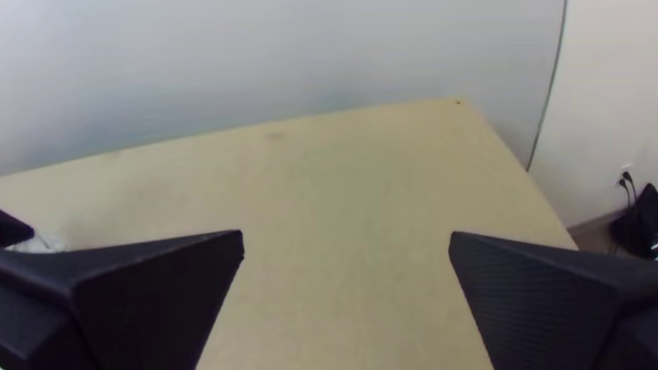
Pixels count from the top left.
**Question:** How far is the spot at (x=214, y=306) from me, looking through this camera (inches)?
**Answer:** about 3.5 in

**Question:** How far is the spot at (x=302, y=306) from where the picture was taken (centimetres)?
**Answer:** about 30.0 cm

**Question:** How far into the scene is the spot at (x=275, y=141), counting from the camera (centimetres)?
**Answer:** about 48.9 cm

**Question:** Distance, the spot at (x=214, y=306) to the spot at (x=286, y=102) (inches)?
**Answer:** about 23.0 in

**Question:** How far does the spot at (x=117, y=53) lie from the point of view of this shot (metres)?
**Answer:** about 0.525 m

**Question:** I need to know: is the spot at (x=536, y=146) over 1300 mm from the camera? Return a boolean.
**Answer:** false

